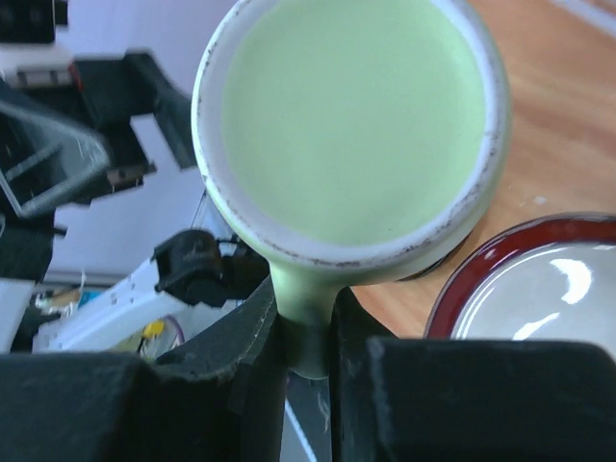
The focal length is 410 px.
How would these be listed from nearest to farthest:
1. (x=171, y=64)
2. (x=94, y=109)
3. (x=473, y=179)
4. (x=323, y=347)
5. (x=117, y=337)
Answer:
(x=473, y=179) < (x=323, y=347) < (x=94, y=109) < (x=117, y=337) < (x=171, y=64)

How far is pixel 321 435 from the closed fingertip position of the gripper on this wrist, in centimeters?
35.9

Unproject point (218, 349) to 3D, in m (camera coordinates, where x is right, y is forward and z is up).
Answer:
(-0.017, 0.078, -0.022)

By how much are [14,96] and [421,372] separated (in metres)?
0.290

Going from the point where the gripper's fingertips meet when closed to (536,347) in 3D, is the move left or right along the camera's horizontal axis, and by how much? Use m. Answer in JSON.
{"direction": "right", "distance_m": 0.019}

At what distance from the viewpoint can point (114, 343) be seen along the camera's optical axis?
52.9 cm

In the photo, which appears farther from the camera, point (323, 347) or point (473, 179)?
point (323, 347)

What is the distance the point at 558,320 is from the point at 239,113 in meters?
0.243

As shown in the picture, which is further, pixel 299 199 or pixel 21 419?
pixel 299 199

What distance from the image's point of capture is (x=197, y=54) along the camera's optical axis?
66.9 cm

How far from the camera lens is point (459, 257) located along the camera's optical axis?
13.63 inches

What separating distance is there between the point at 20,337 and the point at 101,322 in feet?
0.318

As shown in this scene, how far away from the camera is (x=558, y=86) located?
298 mm

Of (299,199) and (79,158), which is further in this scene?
(79,158)

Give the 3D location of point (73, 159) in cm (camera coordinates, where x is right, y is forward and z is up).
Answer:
(-13.0, 23.3, 4.0)

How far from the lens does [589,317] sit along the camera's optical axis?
22.7cm

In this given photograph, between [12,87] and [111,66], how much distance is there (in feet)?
0.270

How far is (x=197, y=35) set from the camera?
0.653m

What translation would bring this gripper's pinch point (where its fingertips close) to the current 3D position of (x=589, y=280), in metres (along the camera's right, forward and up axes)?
(0.162, 0.081, -0.012)

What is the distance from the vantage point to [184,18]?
2.075 ft

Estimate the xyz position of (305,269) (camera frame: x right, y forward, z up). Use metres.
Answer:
(0.000, 0.077, -0.007)

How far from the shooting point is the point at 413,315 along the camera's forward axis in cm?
38.0

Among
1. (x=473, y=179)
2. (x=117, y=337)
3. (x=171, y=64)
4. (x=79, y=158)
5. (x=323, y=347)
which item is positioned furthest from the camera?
(x=171, y=64)

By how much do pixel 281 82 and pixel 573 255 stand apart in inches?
9.27

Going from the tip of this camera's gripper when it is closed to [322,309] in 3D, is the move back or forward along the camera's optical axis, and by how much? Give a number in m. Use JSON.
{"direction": "back", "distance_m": 0.049}

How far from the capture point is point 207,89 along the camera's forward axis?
0.267 ft

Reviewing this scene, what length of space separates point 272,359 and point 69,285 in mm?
800
